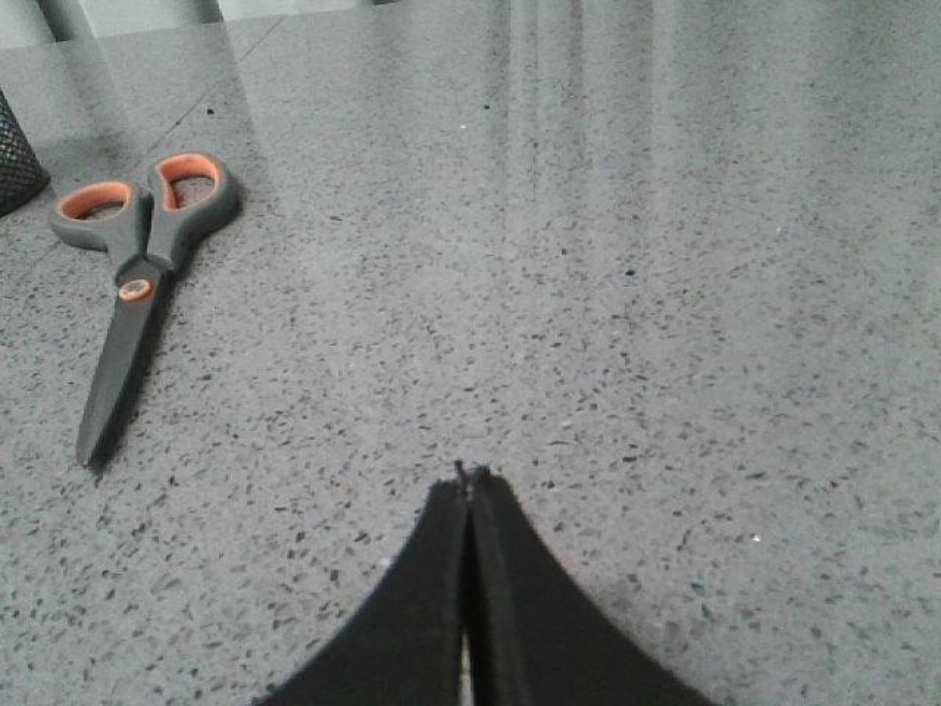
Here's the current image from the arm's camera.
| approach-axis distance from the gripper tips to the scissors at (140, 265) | 16.7 cm |
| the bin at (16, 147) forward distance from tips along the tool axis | 26.9 cm |
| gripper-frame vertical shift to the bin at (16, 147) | 3.3 cm up |
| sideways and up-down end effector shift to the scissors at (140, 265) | 12.4 cm to the left and 0.1 cm up |
